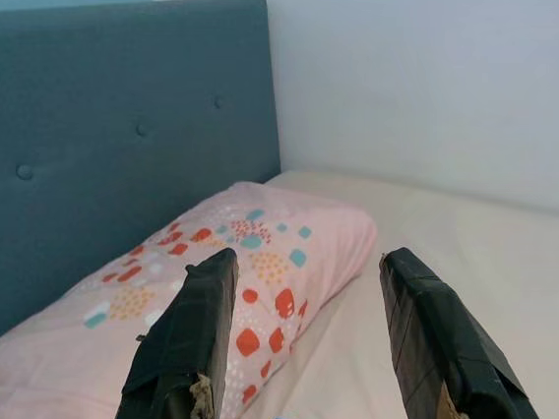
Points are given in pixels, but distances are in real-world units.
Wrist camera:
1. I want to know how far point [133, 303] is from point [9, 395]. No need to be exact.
My estimate is 6 in.
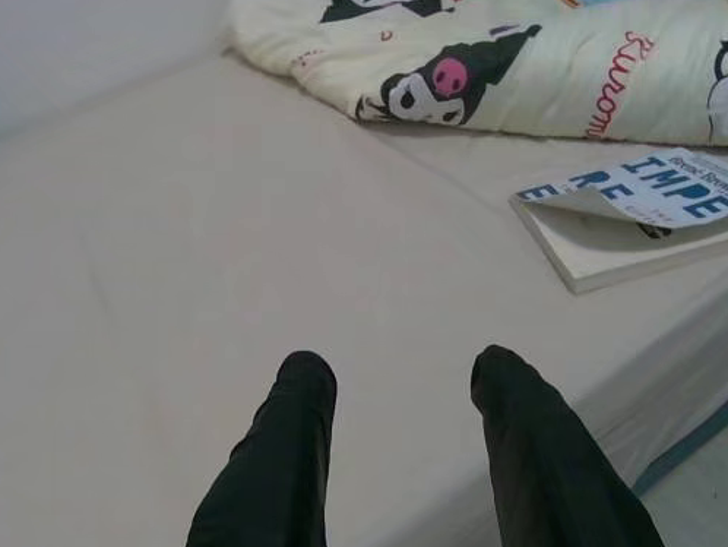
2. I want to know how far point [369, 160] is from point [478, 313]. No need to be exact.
My estimate is 11 in.
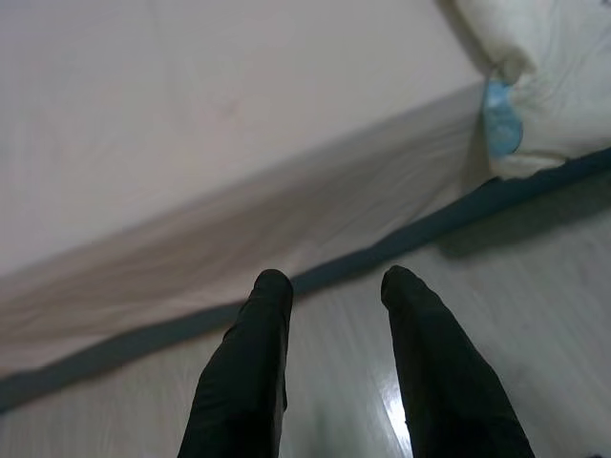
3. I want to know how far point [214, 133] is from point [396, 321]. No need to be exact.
My estimate is 18 in.
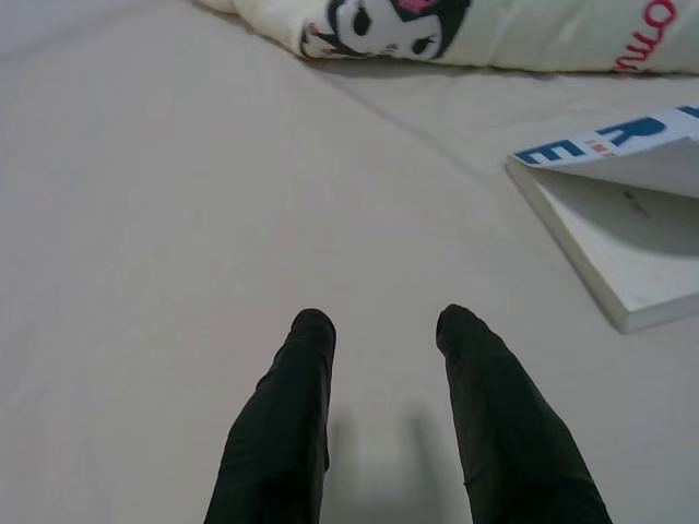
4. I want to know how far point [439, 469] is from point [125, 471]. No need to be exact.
My estimate is 6 in.
